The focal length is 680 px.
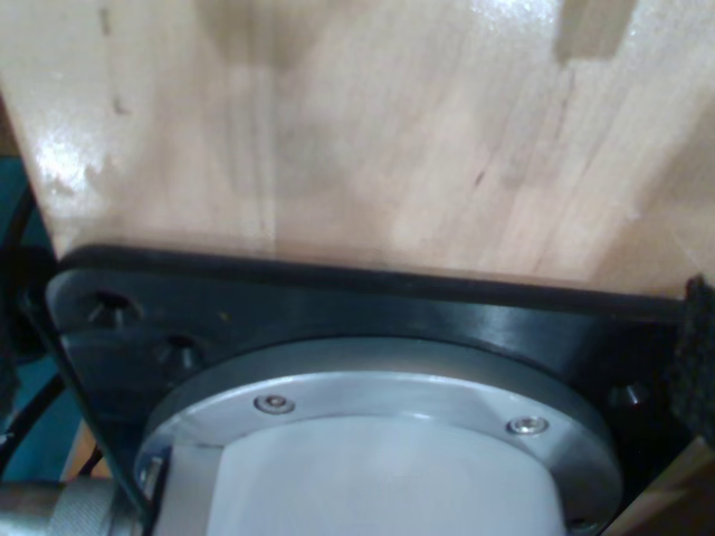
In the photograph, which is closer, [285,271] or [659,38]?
[659,38]

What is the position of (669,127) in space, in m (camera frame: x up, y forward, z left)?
(0.022, 0.102, -0.047)

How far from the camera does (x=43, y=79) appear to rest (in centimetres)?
10.0

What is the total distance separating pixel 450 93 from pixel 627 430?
9.9 centimetres

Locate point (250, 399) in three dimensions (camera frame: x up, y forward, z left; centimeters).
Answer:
(-2.6, 14.1, 2.2)

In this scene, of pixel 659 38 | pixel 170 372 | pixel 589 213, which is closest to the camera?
pixel 659 38

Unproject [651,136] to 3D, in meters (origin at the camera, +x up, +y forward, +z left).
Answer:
(0.020, 0.103, -0.045)

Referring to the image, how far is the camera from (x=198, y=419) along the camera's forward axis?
14.6cm

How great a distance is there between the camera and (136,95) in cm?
10.1

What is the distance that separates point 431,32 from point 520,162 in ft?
0.09

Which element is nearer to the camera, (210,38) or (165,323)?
(210,38)

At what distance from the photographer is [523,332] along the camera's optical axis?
0.13 meters

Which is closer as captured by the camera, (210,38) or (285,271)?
(210,38)

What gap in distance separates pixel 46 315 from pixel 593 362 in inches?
4.32

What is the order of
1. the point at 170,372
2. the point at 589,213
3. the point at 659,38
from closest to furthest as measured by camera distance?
the point at 659,38
the point at 589,213
the point at 170,372

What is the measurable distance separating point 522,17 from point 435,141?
22 mm

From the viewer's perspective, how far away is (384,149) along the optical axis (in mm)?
107

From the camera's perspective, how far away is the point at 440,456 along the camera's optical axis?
13.6 centimetres

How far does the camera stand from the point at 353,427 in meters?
0.14

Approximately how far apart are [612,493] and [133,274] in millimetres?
124

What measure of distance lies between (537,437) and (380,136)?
3.14 inches

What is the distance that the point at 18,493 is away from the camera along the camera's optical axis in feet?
0.50

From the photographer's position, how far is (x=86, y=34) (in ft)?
0.31
